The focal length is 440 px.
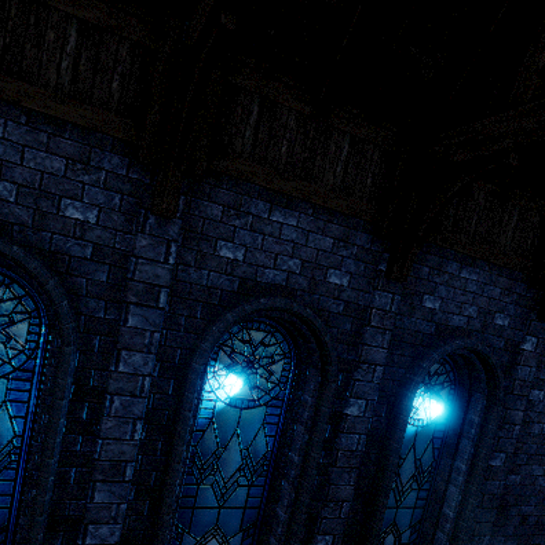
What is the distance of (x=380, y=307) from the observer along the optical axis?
5.75m

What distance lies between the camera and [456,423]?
6843 millimetres

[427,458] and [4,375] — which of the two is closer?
[4,375]

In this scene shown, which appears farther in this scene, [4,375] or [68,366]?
[4,375]

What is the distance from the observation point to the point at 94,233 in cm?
449

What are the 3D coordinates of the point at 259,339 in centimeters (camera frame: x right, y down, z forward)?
(-17, 88, 561)

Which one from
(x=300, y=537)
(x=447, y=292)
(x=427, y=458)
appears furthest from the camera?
(x=427, y=458)

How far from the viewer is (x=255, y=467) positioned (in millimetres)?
5629

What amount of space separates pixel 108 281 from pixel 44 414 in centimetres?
148

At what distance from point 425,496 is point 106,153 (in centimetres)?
677

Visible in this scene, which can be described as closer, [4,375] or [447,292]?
[4,375]

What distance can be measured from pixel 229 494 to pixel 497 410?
4187 millimetres

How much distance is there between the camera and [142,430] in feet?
15.4

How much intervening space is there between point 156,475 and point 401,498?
410 cm

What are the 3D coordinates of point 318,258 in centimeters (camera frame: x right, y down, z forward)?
(57, -14, 545)

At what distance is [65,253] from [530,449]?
770cm

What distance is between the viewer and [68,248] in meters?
4.40

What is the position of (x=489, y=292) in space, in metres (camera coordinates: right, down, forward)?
(3.24, 0.33, 6.56)

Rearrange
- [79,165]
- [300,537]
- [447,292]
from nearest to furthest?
[79,165]
[300,537]
[447,292]

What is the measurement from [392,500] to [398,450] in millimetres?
1476

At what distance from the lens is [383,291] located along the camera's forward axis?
226 inches

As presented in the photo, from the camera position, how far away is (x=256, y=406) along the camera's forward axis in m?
5.62

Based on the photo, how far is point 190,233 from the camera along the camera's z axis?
4857 millimetres
